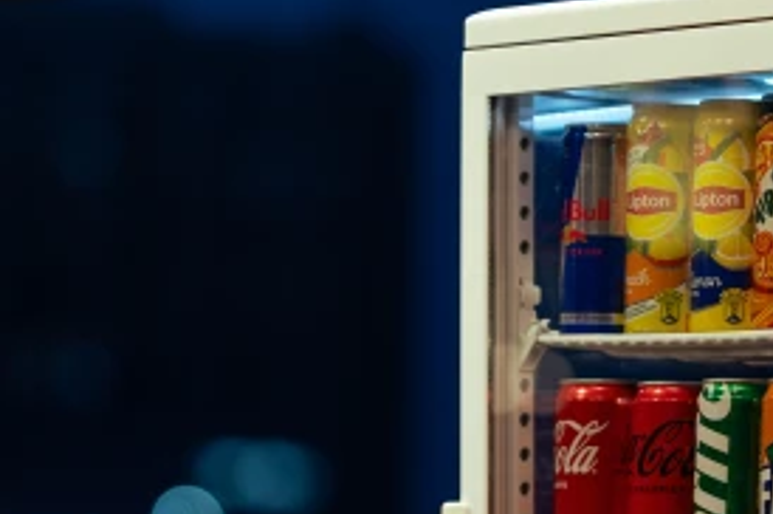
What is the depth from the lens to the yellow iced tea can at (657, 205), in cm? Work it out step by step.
Edges: (660, 104), (653, 332)
Actual span across the view ≈ 20.4 cm
Span in the image = √((660 - 653)² + (332 - 104)²) = 228 px
Focal length ≈ 6040 px
Depth = focal length · actual span / span in the image = 6040 · 20.4 / 228 = 540.4 cm
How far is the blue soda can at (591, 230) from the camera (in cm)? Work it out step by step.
Edges: (594, 126), (589, 332)
Actual span across the view ≈ 18.6 cm
Span in the image = √((594 - 589)² + (332 - 126)²) = 206 px
Depth = focal length · actual span / span in the image = 6040 · 18.6 / 206 = 545.4 cm
